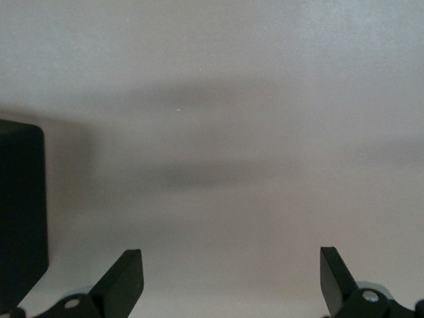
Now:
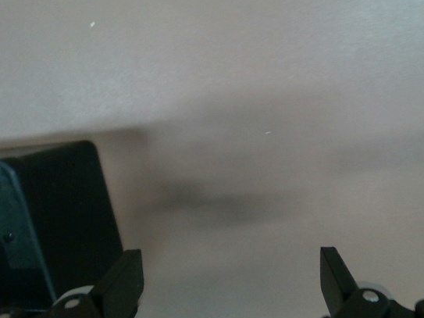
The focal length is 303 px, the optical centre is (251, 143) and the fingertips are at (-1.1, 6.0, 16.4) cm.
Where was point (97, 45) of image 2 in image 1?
[40, 14]
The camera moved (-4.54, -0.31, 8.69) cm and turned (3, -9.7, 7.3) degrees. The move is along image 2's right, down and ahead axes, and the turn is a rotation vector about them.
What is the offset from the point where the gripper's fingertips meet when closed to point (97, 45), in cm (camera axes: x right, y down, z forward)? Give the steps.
Same point in image 1: (40, 14)
Lens distortion: small
With the camera's turn undone = (40, 14) rotated by (-3, 9.7, -7.3) degrees = (100, 65)
Shift in y = 65 - 45 = 20 px
Pixels from centre = 65 - 143 = -78 px
Depth = (focal length × move down - pixels from centre × move ahead) / shift = (303 × (-0.31) - (-78) × 8.69) / 20 = (-93.93 - (-677.82)) / 20 = 583.89 / 20 = 29.2 cm
Right of the camera ≈ -15.0 cm
Down from the camera ≈ -9.5 cm
Offset = (right, down, depth) - fingertips = (-15.0, -9.5, 29.2) - (-1.1, 6.0, 16.4) = (-13.9, -15.5, 12.8) cm
Would closing now pinch that exact spot? no
